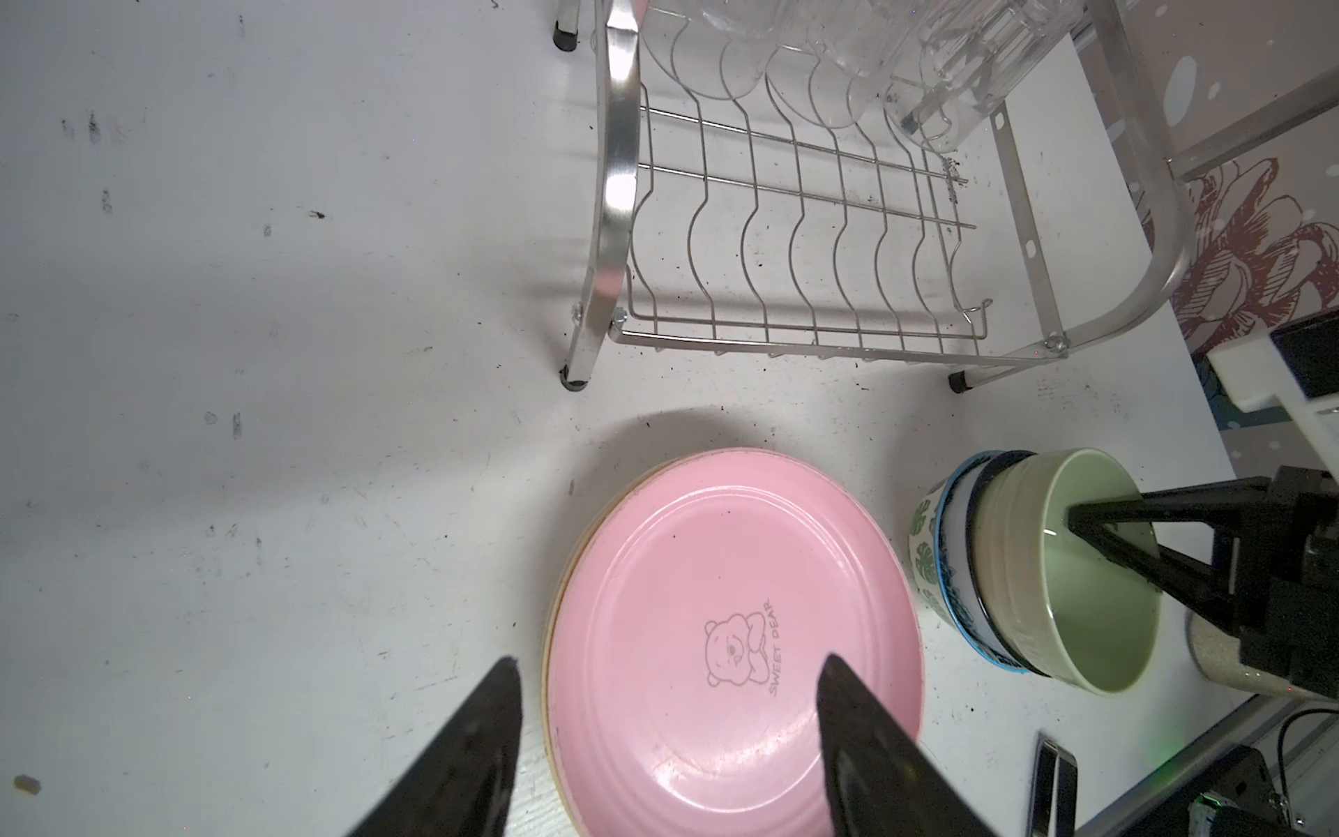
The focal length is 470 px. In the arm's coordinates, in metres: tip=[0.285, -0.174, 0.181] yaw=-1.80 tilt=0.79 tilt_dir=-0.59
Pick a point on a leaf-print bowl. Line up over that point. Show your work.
Leaf-print bowl: pixel (922, 537)
Spot straight below the gripper: (566, 605)
Offset right in the picture ≈ 0.217 m
Offset up in the picture ≈ 0.027 m
Picture right, in the arm's axes = (cos(yaw), sin(yaw)) = (cos(-1.80), sin(-1.80)) = (-0.227, -0.974)
Picture up, in the arm's axes = (-sin(yaw), cos(yaw)) = (0.974, -0.227)
Move = offset right × picture right + offset up × picture up = 0.217 × (-0.227, -0.974) + 0.027 × (0.974, -0.227) = (-0.023, -0.217) m
Target = tip + move = (0.285, -0.174) + (-0.023, -0.217) = (0.262, -0.391) m
Distance to move = √((-0.023)² + (-0.217)²) = 0.218 m
Lined up to begin with (within 0.02 m)? 0.218 ≥ 0.02, so no
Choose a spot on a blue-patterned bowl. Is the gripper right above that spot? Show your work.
Blue-patterned bowl: pixel (950, 579)
Spot straight below the gripper: (566, 605)
Offset right in the picture ≈ 0.210 m
Offset up in the picture ≈ 0.006 m
Picture right, in the arm's axes = (cos(yaw), sin(yaw)) = (cos(-1.80), sin(-1.80)) = (-0.227, -0.974)
Picture up, in the arm's axes = (-sin(yaw), cos(yaw)) = (0.974, -0.227)
Move = offset right × picture right + offset up × picture up = 0.210 × (-0.227, -0.974) + 0.006 × (0.974, -0.227) = (-0.042, -0.206) m
Target = tip + move = (0.285, -0.174) + (-0.042, -0.206) = (0.243, -0.380) m
Distance to move = √((-0.042)² + (-0.206)²) = 0.210 m
Lined up (within 0.02 m)? 0.210 ≥ 0.02, so no
